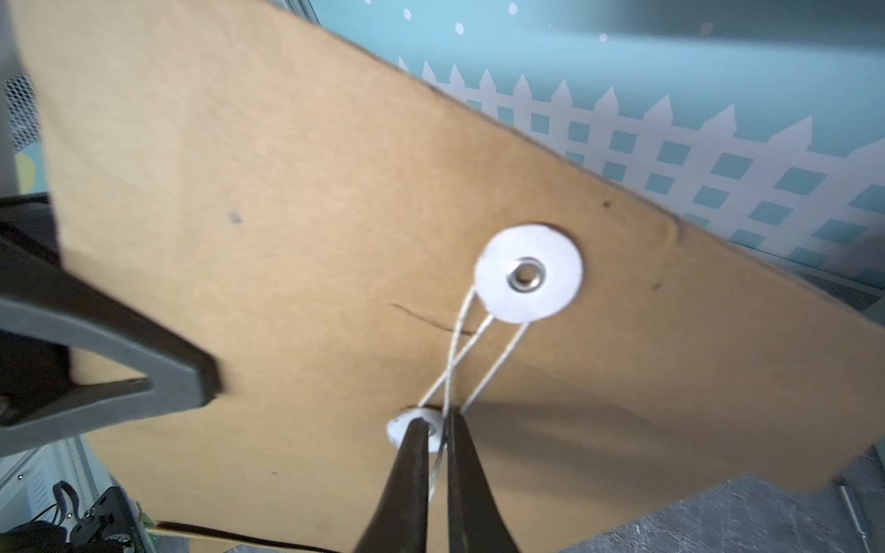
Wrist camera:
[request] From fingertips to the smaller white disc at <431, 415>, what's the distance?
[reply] 8 mm
